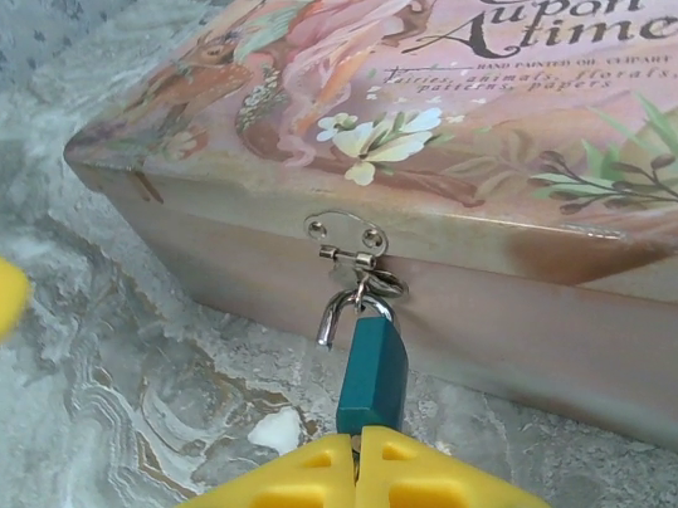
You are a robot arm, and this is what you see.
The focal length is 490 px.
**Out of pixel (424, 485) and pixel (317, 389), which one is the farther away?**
Pixel (317, 389) is further away.

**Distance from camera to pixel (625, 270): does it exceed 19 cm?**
No

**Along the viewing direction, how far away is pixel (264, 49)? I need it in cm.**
It's 18.5 cm away.

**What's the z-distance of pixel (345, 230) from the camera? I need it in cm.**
Approximately 12.0 cm.

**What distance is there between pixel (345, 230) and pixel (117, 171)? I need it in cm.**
approx 8.3 cm

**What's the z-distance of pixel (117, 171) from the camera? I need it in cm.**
Maybe 15.7 cm.

